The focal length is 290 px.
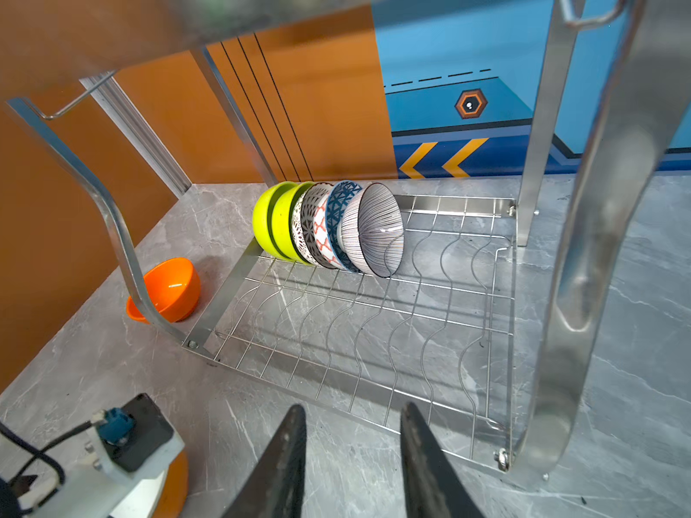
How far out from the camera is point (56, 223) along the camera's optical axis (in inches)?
23.84

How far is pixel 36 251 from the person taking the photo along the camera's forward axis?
1.903 feet

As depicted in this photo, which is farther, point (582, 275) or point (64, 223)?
point (64, 223)

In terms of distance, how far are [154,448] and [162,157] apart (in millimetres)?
752

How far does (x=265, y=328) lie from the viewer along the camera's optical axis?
1.433 feet

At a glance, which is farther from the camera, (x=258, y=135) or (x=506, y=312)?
(x=258, y=135)

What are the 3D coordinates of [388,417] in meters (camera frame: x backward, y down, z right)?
(-0.317, 0.160, 0.048)

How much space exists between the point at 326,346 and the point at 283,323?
3.24 inches

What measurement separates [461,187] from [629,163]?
0.427m

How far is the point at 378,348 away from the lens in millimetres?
368

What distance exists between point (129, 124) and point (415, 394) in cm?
82.3

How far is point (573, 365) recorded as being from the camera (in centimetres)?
14.1

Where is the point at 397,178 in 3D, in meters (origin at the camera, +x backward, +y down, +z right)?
(-0.598, -0.157, 0.109)

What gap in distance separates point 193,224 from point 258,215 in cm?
35.0

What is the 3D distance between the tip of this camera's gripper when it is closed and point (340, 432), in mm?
260

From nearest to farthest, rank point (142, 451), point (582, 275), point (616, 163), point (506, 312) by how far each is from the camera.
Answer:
1. point (616, 163)
2. point (582, 275)
3. point (142, 451)
4. point (506, 312)

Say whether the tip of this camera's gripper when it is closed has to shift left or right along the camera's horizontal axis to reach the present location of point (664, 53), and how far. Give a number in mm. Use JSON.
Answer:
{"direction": "right", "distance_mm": 82}

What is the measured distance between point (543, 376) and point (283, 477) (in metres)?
0.142

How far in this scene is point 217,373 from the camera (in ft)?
1.355

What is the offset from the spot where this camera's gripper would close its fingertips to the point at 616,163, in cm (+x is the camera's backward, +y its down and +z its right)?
(-0.1, -7.9, 9.0)

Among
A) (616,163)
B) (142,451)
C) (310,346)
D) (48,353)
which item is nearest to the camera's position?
(616,163)

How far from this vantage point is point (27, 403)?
0.478 meters

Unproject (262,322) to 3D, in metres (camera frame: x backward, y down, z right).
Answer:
(-0.444, 0.088, -0.124)

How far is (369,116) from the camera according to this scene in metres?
0.522

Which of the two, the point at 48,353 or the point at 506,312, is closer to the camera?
the point at 506,312

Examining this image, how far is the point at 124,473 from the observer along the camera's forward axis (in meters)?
0.191

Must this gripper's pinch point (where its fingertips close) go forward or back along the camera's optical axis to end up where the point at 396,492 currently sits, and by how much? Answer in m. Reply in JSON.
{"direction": "forward", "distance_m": 0.181}
